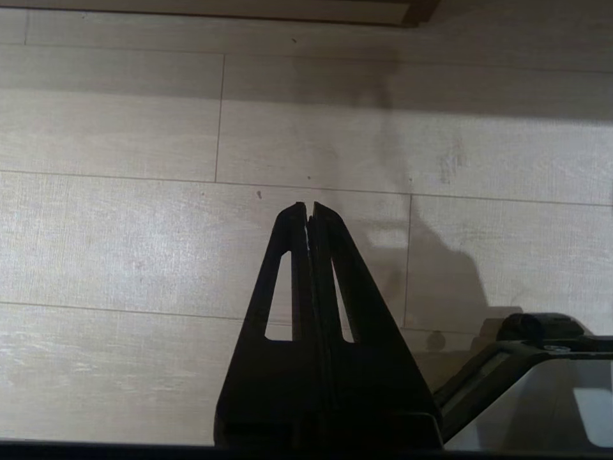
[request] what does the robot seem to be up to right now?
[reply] it seems to be moving around or waiting with its gripper empty.
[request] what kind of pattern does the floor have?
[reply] pale wood-look planks with thin seams
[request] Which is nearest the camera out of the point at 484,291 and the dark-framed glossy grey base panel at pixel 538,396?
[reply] dark-framed glossy grey base panel at pixel 538,396
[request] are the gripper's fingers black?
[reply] yes, they're black
